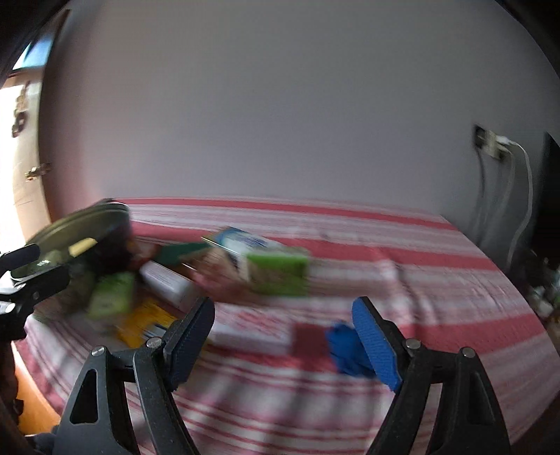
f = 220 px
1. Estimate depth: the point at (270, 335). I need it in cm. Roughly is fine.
16 centimeters or so.
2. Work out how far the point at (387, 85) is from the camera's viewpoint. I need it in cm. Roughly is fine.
37 centimeters, roughly.
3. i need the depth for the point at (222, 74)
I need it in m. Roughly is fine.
I'd estimate 0.40 meters.
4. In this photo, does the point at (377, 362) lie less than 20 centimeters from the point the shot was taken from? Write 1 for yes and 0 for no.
1
